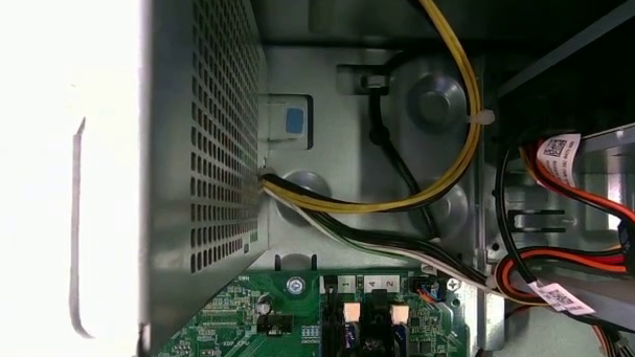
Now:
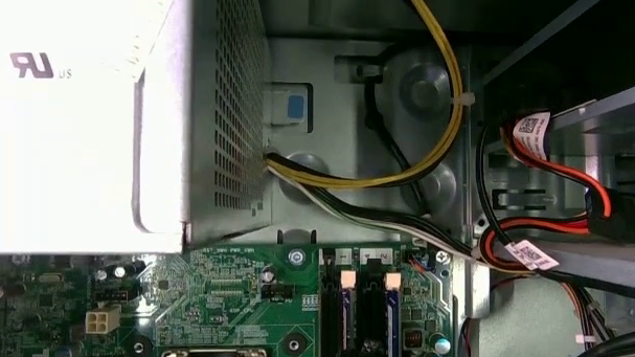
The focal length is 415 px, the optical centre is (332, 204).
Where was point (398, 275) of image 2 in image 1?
[405, 308]
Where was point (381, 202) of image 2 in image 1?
[386, 225]
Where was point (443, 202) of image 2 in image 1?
[453, 224]
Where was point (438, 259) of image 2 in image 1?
[449, 287]
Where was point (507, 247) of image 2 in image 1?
[531, 285]
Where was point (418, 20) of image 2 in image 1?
[432, 30]
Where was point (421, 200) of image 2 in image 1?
[430, 223]
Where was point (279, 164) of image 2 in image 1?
[276, 186]
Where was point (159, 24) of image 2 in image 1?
[106, 55]
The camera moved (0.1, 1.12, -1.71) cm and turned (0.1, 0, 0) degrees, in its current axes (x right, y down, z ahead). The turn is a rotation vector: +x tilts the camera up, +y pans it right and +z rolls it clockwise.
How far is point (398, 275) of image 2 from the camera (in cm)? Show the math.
Match in image 1: (405, 308)
Lens distortion: small
With the camera's turn undone = (405, 308) rotated by (-0.1, 0, 0) degrees = (405, 309)
Disparity in y = 309 - 275 = 34 px
Pixels from centre = 309 - 204 = 105 px
Depth = (focal length * move down - pixels from centre * move ahead) / disparity = (415 * 1.12 - 105 * (-1.71)) / 34 = (464.8 - (-179.55)) / 34 = 644.35 / 34 = 19.0 cm
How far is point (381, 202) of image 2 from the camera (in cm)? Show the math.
Match in image 1: (386, 225)
Lens distortion: small
With the camera's turn undone = (386, 225) rotated by (-0.1, 0, 0) degrees = (386, 226)
Disparity in y = 226 - 202 = 24 px
Pixels from centre = 226 - 204 = 22 px
Depth = (focal length * move down - pixels from centre * move ahead) / disparity = (415 * 1.12 - 22 * (-1.71)) / 24 = (464.8 - (-37.62)) / 24 = 502.42 / 24 = 20.9 cm
